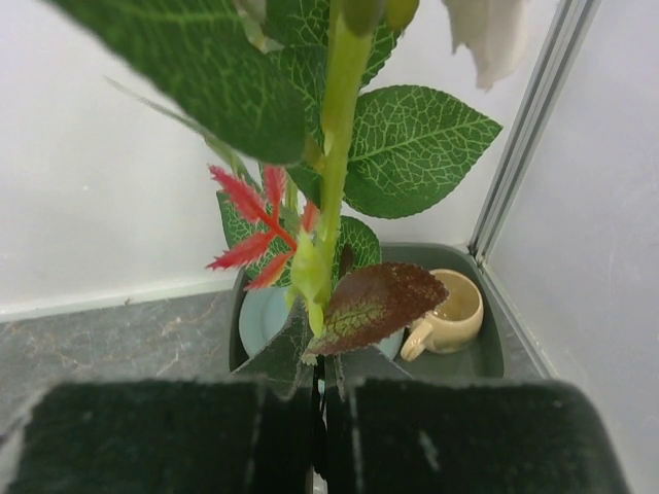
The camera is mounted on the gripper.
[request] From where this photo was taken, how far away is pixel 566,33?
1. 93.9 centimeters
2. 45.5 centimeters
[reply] 2
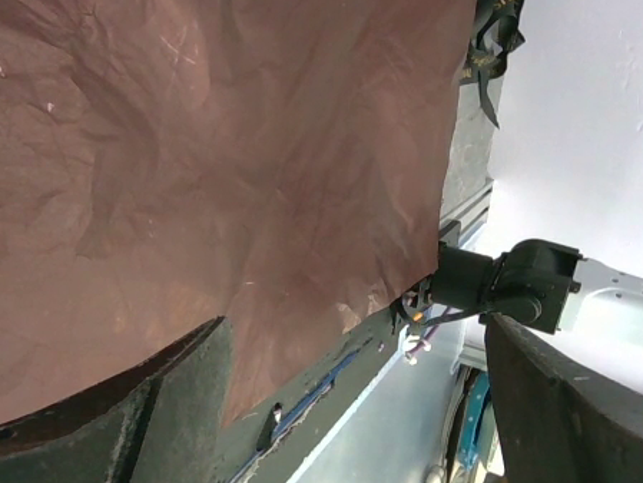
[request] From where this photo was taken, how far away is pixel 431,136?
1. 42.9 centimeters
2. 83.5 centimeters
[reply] 1
